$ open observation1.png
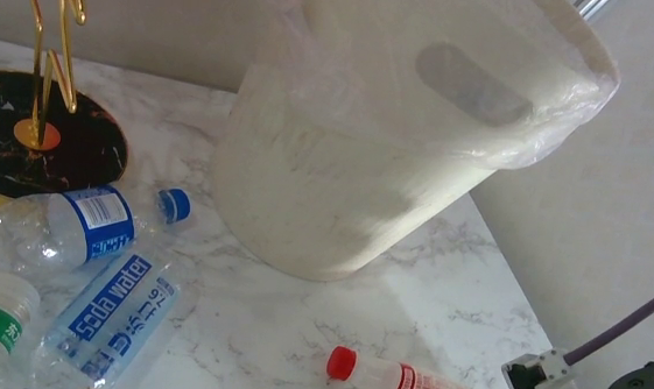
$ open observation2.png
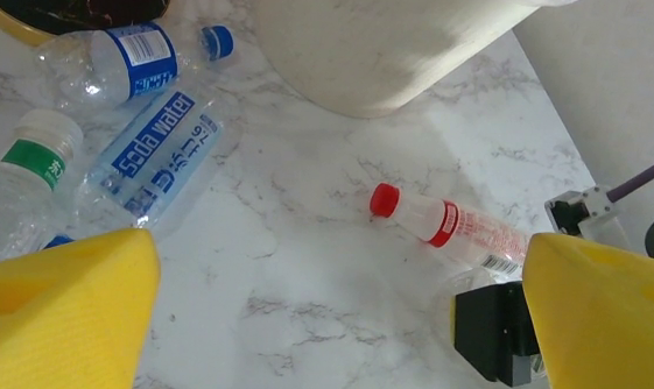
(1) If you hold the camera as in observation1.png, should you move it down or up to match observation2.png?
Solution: down
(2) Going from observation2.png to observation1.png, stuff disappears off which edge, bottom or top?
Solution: bottom
